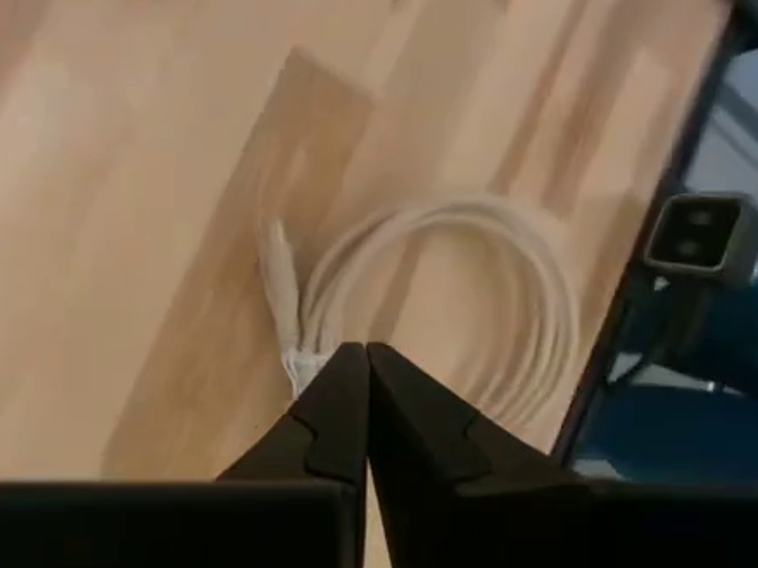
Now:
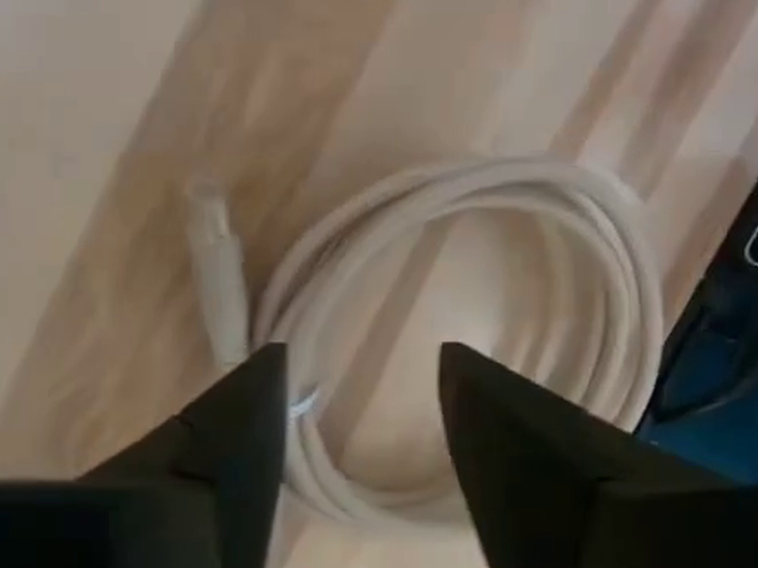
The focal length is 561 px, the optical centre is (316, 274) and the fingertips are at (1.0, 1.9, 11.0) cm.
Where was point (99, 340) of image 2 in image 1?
[205, 319]
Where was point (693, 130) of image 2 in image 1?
[590, 175]
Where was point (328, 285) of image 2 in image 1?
[349, 276]
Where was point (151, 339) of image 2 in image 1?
[236, 318]
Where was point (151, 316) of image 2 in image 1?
[236, 301]
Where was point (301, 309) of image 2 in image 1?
[331, 292]
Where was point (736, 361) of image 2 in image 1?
[647, 341]
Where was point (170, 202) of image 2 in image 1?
[246, 230]
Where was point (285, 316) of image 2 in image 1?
[322, 297]
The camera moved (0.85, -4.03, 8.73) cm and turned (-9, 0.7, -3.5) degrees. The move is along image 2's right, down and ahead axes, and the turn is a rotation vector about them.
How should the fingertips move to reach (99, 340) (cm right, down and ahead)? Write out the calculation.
In image 1: (205, 319)
Lens distortion: small
With the camera's turn undone = (205, 319) rotated by (9, -0.7, 3.5) degrees = (198, 224)
Shift in y = 224 − 340 = -116 px
Pixels from centre = 224 − 274 = -50 px
Depth = (focal length × move down − pixels from centre × move ahead) ÷ shift = (561 × (-4.03) − (-50) × 8.73) ÷ (-116) = (-2260.83 − (-436.5)) ÷ (-116) = -1824.33 ÷ (-116) = 15.7 cm
Right of the camera = (x − centre x) × depth ÷ focal length = (99 − 316) × 15.7 ÷ 561 = -6.1 cm
Down from the camera = (y − centre y) × depth ÷ focal length = (340 − 274) × 15.7 ÷ 561 = 1.8 cm
From the fingertips = (right, down, depth) − fingertips = (-6.1, 1.8, 15.7) − (1.0, 1.9, 11.0) = (-7.1, -0.1, 4.7) cm
Between the fingers? no
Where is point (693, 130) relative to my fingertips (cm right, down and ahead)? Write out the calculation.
In image 1: (590, 175)
Lens distortion: small
With the camera's turn undone = (590, 175) rotated by (9, -0.7, 3.5) degrees = (600, 99)
Shift in x = 600 − 693 = -93 px
Pixels from centre = 600 − 316 = 284 px
Depth = (focal length × move right − pixels from centre × move ahead) ÷ shift = (561 × 0.85 − 284 × 8.73) ÷ (-93) = (476.85 − 2479.32) ÷ (-93) = -2002.47 ÷ (-93) = 21.5 cm
Right of the camera ≈ 14.6 cm
Down from the camera ≈ -5.6 cm
From the fingertips = (right, down, depth) − fingertips = (14.6, -5.6, 21.5) − (1.0, 1.9, 11.0) = (13.6, -7.5, 10.5) cm
Between the fingers? no
